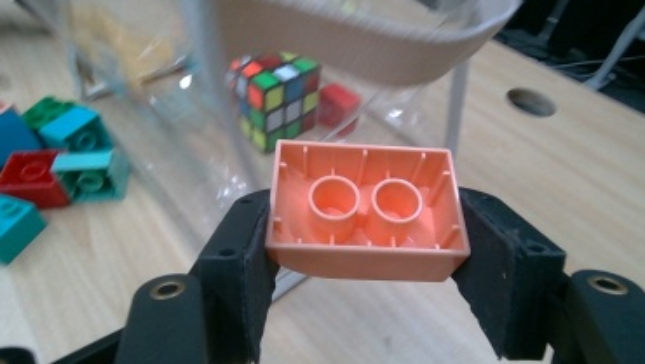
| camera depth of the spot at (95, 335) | 19.5cm |
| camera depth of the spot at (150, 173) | 27.3cm |
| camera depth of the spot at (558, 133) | 35.0cm |
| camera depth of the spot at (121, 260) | 22.5cm |
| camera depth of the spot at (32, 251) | 22.5cm |
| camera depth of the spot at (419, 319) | 21.5cm |
